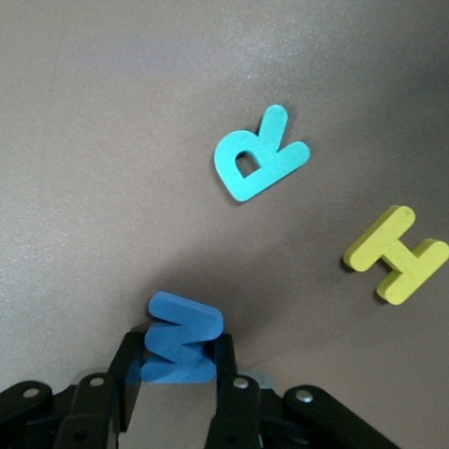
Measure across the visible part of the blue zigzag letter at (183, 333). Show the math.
True size ≈ 3.6 cm
Edges: (178, 382), (187, 299)
Size in the image = √((187 - 178)² + (382 - 299)²) = 83 px
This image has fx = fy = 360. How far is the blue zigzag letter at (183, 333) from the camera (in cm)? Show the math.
Depth = focal length · true size / size in the image = 360 · 3.6 / 83 = 15.6 cm
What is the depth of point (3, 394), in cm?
10.9
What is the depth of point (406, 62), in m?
0.14
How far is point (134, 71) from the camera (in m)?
0.14
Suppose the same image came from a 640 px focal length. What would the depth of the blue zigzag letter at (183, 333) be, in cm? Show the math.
Depth = focal length · true size / size in the image = 640 · 3.6 / 83 = 27.8 cm
